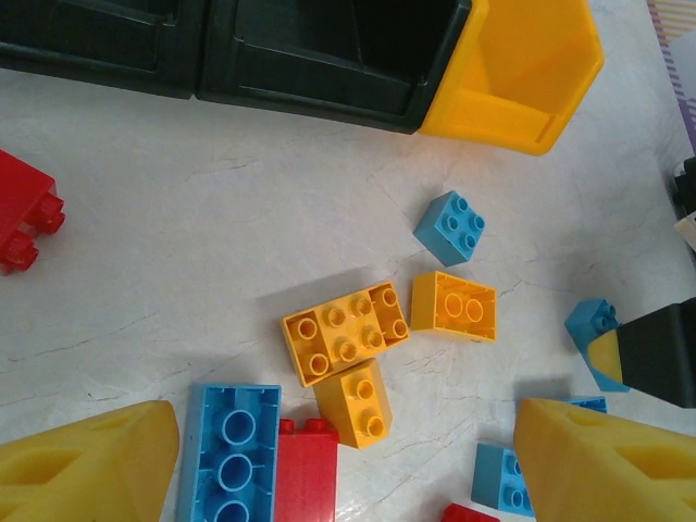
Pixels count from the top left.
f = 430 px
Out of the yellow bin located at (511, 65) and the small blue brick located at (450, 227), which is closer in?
The small blue brick is closer to the camera.
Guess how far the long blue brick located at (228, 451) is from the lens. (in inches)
Somewhere near 6.4 in.
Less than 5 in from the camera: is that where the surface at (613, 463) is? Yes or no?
Yes
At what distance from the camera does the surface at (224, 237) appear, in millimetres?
198 mm, roughly.
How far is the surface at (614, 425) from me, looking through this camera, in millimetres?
About 75 mm.
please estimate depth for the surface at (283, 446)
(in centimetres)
I'd say 17.6 cm.
